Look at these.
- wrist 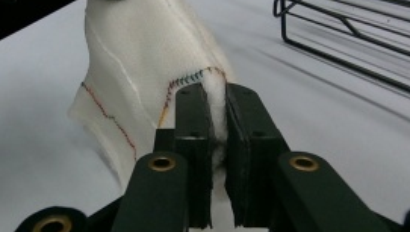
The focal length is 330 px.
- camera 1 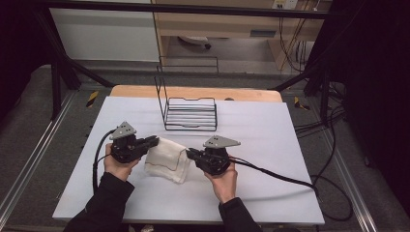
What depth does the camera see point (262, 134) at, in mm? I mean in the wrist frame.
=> 77 mm
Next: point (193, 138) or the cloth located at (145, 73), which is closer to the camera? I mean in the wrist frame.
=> Point (193, 138)
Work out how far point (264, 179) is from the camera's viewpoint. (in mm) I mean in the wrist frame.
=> 78 mm
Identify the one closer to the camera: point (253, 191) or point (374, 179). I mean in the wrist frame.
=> Point (253, 191)
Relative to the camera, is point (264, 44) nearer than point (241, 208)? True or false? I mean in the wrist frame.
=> False
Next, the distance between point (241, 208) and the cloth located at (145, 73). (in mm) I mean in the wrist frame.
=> 83 mm
